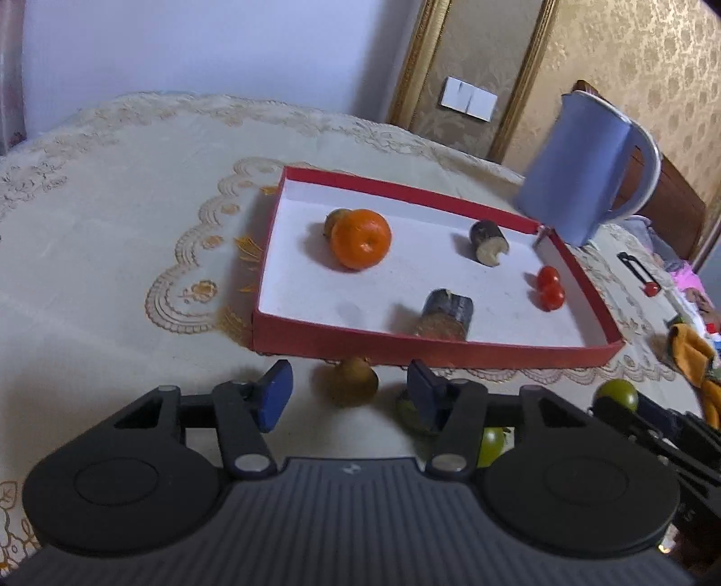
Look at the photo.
Where is the blue kettle located with respect to the camera? Answer as x, y, z in cm, with axes x right, y down, z forward.
(33.2, -15.2, 41.0)
